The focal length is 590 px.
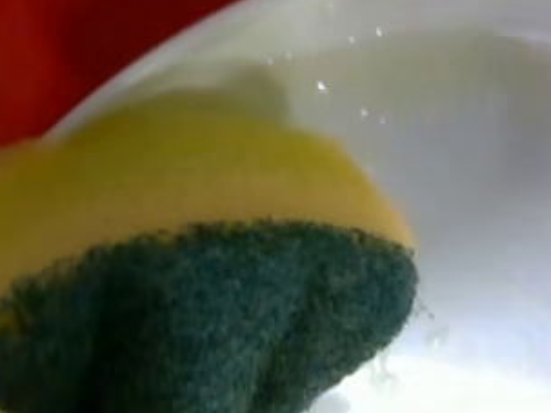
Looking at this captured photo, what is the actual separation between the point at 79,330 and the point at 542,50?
8.3 centimetres

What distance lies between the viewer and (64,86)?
0.084m

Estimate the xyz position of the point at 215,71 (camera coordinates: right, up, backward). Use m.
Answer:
(-0.009, 0.020, -0.087)

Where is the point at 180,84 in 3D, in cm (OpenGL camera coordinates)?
(-1.4, 1.8, -8.6)

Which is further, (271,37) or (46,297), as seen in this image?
(271,37)

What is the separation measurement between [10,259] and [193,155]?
0.028 metres

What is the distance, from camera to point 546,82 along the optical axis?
105 mm

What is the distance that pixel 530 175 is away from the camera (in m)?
0.109

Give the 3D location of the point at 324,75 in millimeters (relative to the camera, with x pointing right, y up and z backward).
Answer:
(7, 20, -93)

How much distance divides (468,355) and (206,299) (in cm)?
6.6

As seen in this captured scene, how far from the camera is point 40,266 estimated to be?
0.068 meters

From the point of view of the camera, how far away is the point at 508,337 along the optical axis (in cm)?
11.9

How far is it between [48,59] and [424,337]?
0.081 meters

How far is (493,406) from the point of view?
12.3 centimetres

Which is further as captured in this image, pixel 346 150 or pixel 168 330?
pixel 346 150

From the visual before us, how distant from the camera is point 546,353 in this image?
0.123 meters

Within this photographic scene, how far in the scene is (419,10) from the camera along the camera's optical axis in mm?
95

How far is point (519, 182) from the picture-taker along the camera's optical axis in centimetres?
10.9

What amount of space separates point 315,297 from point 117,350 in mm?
28

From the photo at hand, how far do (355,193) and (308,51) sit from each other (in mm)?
22
